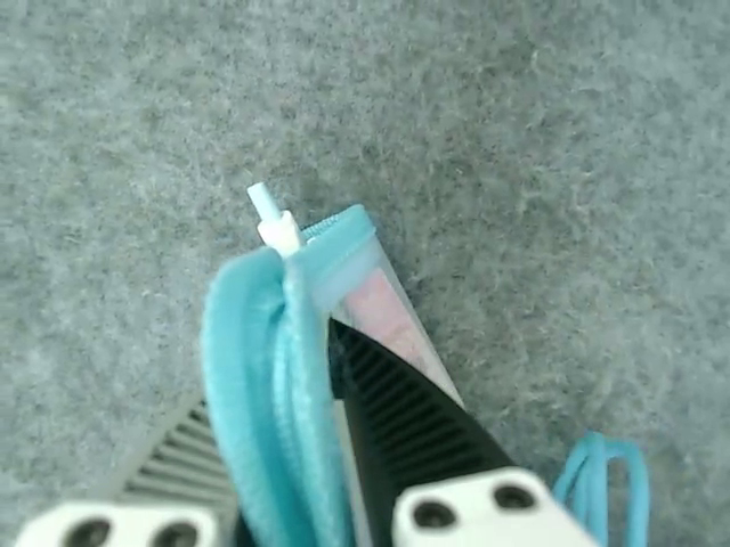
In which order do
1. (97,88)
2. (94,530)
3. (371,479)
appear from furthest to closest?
1. (97,88)
2. (371,479)
3. (94,530)

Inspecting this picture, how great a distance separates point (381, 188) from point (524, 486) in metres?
0.10

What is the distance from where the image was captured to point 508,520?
0.242ft

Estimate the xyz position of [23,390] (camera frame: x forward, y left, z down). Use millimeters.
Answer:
(159, 104, 34)

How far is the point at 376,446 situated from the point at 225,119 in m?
0.10

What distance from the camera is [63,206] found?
0.496 ft

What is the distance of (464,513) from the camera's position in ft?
0.25

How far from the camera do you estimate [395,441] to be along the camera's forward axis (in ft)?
0.32

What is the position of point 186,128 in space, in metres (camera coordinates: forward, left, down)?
(0.151, 0.051, -0.045)

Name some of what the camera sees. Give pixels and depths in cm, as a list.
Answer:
- pouch (268, 343): 9.9 cm

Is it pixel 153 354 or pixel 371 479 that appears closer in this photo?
pixel 371 479

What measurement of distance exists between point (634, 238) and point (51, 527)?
0.17m

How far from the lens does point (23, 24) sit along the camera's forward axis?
0.14m

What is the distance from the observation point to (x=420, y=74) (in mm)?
157

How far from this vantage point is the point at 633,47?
0.16 m

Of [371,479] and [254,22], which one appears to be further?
[254,22]

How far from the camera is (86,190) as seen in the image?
151mm

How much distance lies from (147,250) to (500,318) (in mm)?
114
